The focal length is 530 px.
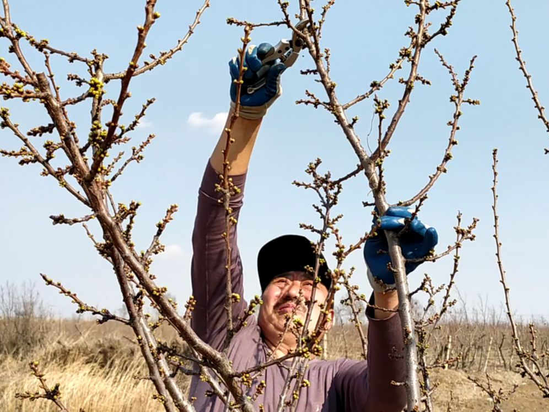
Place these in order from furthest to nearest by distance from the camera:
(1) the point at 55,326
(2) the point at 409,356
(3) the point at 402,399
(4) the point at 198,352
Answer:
(1) the point at 55,326, (3) the point at 402,399, (2) the point at 409,356, (4) the point at 198,352

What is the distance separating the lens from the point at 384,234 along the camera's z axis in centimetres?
175

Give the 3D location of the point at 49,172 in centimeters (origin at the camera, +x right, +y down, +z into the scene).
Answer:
(-41, -6, 98)

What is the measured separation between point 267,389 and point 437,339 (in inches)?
500

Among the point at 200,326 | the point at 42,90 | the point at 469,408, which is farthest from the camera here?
the point at 469,408

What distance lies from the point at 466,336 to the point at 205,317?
1652 centimetres

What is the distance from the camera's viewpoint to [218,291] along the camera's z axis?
242 centimetres

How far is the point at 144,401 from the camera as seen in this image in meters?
6.96

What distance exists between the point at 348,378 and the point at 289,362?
30 centimetres

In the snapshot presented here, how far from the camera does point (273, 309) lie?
267cm

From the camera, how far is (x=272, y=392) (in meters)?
2.34

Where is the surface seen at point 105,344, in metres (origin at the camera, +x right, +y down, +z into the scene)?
(-3.48, 2.85, 11.07)

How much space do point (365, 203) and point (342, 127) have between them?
271mm

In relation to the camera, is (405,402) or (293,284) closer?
(405,402)

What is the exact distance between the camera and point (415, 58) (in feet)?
5.59

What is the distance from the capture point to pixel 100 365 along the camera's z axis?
10.2 metres

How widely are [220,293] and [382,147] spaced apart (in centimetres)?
115

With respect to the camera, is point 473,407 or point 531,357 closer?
point 531,357

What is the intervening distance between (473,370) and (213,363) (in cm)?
1502

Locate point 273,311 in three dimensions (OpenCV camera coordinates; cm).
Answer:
(-1, 53, 266)

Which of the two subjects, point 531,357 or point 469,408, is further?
point 469,408

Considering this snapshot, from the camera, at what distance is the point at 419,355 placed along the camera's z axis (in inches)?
72.5

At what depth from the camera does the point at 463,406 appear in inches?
394
